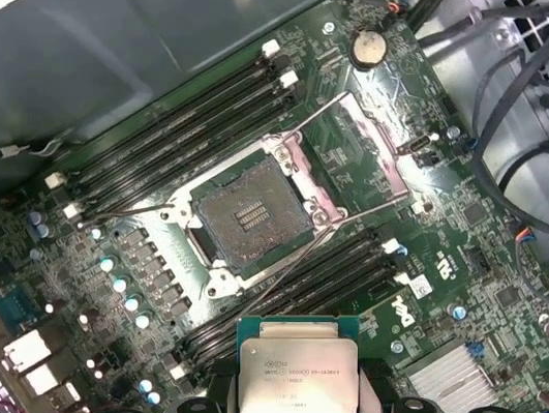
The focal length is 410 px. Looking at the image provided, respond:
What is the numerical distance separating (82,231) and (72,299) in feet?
0.16

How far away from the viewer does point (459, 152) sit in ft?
0.85

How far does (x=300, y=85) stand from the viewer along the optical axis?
257 millimetres

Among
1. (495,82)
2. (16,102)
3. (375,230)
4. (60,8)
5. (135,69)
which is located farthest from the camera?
(495,82)

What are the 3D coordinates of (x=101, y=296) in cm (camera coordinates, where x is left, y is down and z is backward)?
(11.1, 5.8, -26.0)

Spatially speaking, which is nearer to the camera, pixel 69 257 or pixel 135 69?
pixel 135 69

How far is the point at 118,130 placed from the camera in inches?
10.12

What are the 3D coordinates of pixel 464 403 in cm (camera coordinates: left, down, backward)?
(-12.3, 12.7, -25.8)

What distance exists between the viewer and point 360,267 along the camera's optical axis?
26.0 centimetres

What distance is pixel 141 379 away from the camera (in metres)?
0.26

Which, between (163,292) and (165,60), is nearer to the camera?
(165,60)

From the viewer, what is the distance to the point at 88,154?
10.11 inches

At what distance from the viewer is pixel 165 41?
199mm

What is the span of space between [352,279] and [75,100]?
187 millimetres

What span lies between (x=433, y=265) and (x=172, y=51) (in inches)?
7.99

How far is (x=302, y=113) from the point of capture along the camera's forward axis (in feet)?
0.85

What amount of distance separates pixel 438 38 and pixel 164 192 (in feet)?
0.68

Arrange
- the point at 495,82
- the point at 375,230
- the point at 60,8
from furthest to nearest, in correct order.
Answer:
the point at 495,82 > the point at 375,230 > the point at 60,8

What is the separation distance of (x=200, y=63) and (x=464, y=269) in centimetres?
21.3

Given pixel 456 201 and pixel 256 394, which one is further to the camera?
pixel 456 201

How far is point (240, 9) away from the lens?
0.21 m

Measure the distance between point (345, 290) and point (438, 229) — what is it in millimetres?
72

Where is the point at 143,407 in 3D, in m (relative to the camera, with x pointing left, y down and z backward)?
(0.086, 0.131, -0.262)
